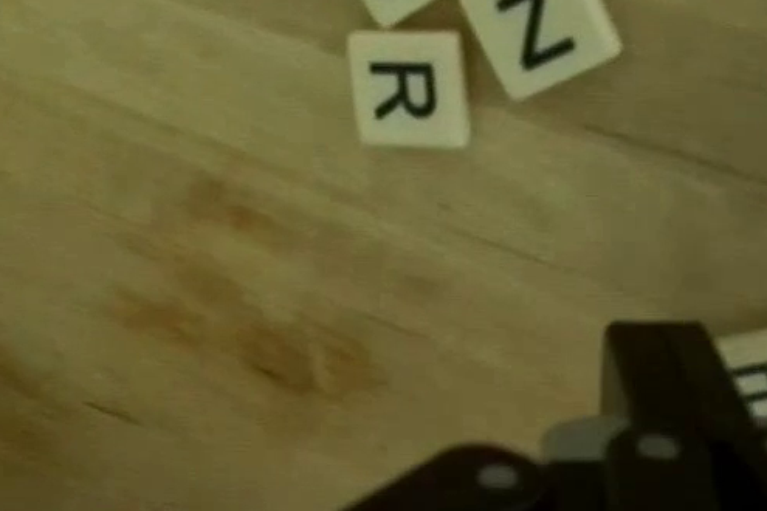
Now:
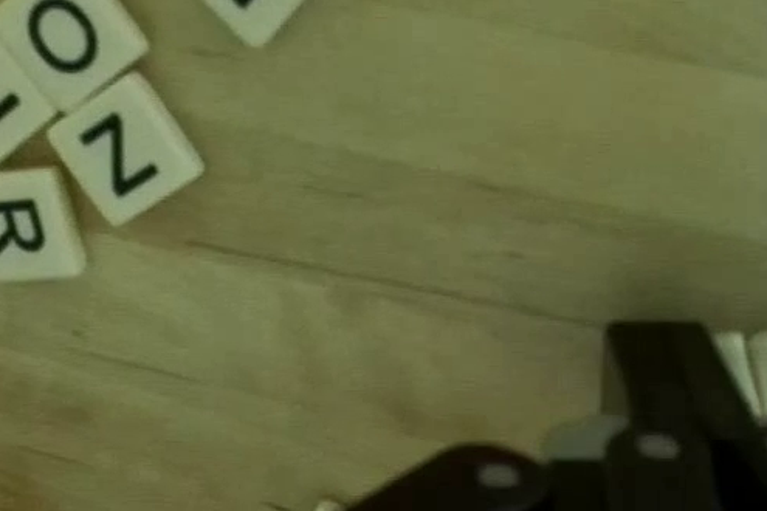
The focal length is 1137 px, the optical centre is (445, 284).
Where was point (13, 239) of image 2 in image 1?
[402, 103]
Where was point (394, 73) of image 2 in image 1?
out of view
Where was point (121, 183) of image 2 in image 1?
[531, 56]
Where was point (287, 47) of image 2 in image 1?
out of view
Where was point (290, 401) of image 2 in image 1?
[661, 302]
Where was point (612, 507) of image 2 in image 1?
on the gripper
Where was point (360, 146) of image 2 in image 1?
out of view
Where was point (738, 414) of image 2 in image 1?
on the gripper
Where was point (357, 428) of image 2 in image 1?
[729, 338]
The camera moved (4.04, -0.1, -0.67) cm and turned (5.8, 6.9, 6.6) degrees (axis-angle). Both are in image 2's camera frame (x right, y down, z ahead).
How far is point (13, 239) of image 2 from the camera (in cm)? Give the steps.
Same point in image 1: (402, 103)
Lens distortion: small
With the camera's turn undone = (402, 103) rotated by (-5.8, -6.9, -6.6) degrees = (251, 232)
Shift in x = 251 - 13 = 238 px
Pixels from centre = 251 - 445 = -194 px
Depth = (focal length * move right - pixels from centre * move ahead) / shift = (1137 * 4.04 - (-194) * (-0.67)) / 238 = (4593.48 - 129.98) / 238 = 4463.5 / 238 = 18.8 cm
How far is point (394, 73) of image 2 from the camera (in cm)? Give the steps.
Same point in image 1: out of view, so can't triangulate
Depth by eye ~ 16.8 cm
